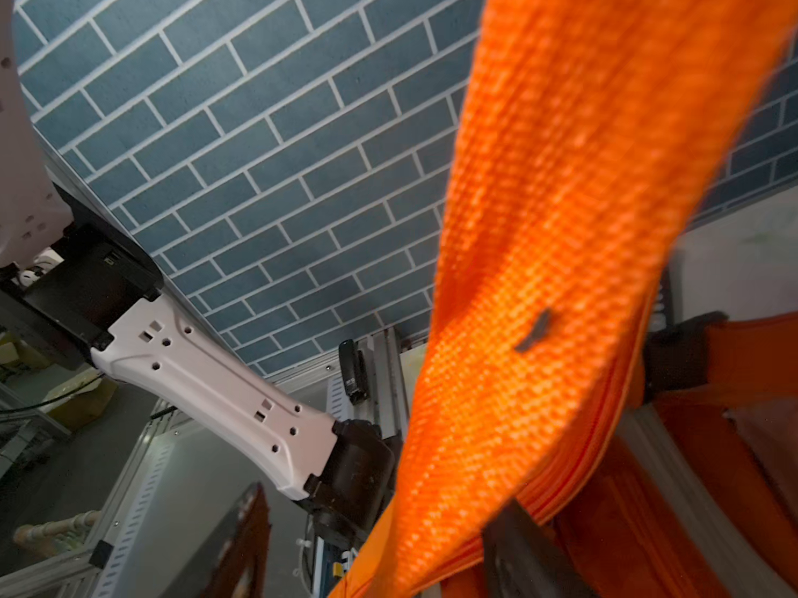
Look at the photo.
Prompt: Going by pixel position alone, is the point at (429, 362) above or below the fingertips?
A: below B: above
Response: B

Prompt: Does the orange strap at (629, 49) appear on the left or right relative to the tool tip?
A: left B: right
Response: B

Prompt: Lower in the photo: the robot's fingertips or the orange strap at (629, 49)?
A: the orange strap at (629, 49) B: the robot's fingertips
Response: B

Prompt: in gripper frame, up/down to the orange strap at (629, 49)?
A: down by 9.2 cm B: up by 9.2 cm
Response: B

